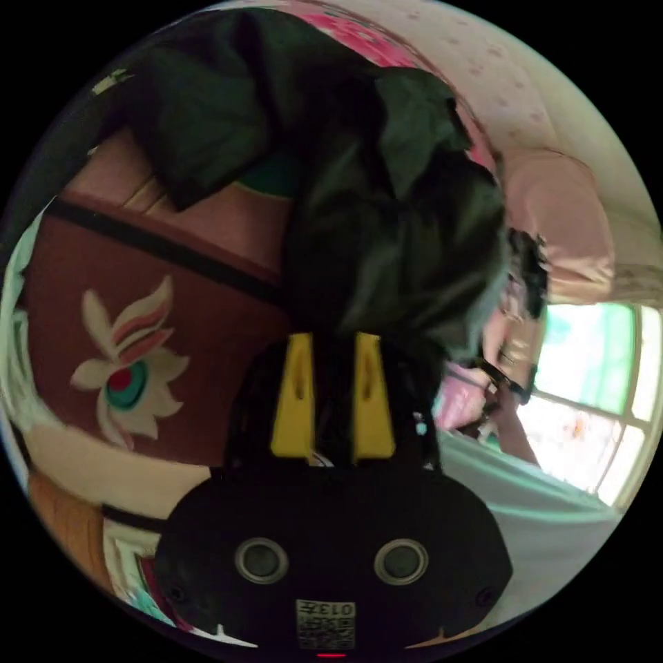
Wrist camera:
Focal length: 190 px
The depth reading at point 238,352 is 7.3 inches.
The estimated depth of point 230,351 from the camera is 7.1 inches.
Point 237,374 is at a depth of 7.4 inches.
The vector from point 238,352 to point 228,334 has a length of 0.8 inches.
